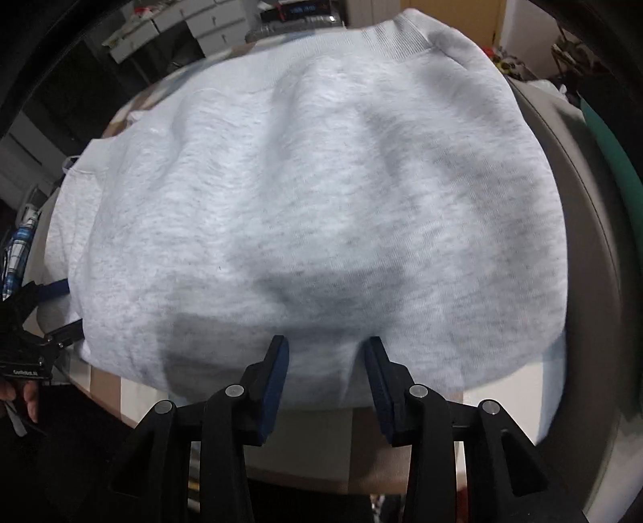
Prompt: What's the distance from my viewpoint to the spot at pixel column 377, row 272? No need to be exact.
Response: 11 cm or so.

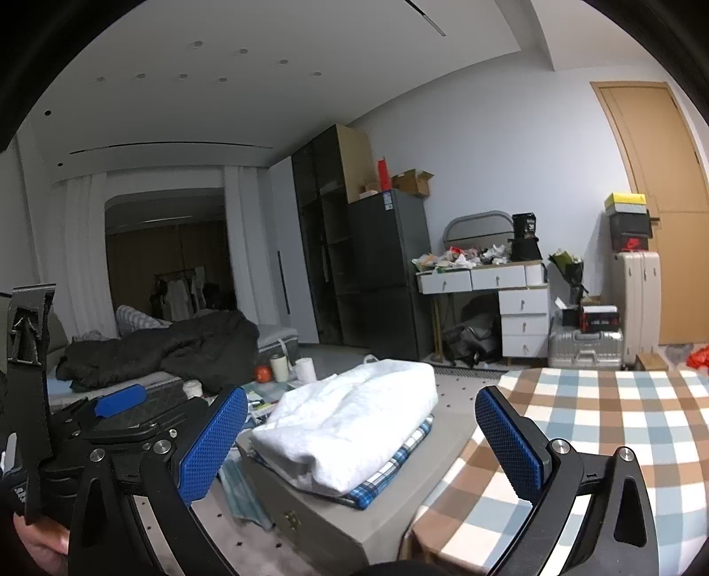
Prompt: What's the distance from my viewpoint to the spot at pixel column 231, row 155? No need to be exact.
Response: 255 cm or so.

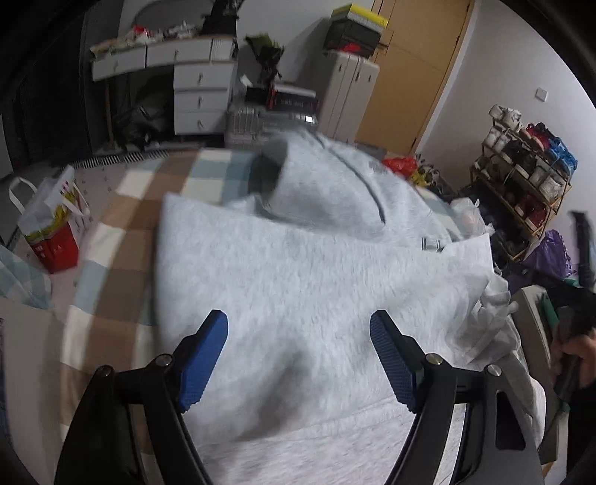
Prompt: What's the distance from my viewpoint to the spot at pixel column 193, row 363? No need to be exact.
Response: 7 cm or so.

